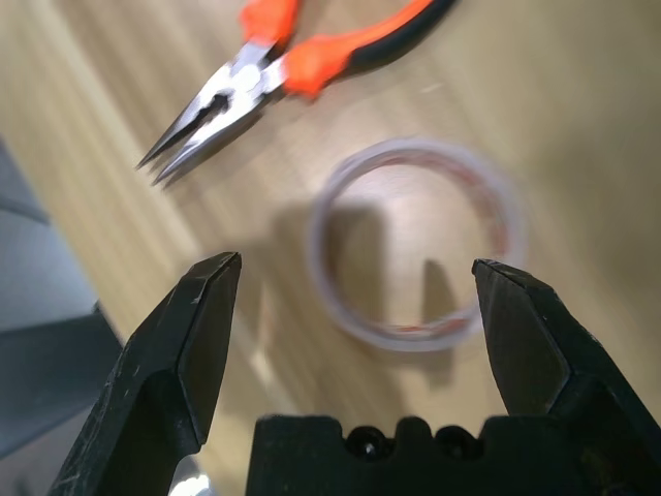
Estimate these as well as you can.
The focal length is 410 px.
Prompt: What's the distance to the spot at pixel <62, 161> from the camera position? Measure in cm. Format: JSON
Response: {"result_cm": 18.5}

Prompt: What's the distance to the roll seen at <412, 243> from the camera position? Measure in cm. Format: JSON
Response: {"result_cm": 18.5}

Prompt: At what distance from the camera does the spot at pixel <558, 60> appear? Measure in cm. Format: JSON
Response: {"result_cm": 18.1}

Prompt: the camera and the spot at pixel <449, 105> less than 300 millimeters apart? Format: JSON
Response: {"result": true}

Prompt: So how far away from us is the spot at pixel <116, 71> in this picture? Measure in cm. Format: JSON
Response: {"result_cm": 18.3}

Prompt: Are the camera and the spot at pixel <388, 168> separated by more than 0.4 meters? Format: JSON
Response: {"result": false}

